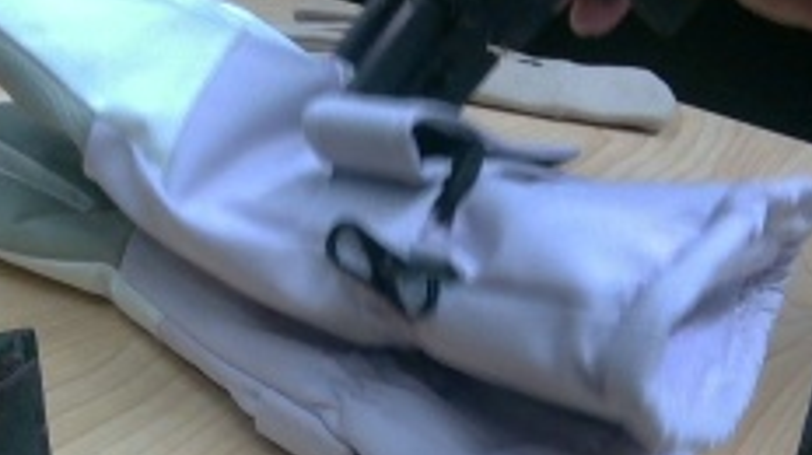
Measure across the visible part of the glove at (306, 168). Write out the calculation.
Actual span ~ 5.9 cm
Endpoints: (262, 303), (340, 68)
Span in pixels = sqrt((340 - 262)**2 + (303 - 68)**2) = 248 px
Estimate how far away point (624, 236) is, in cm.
13.1
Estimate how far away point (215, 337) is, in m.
0.188
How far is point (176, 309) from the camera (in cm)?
19.8
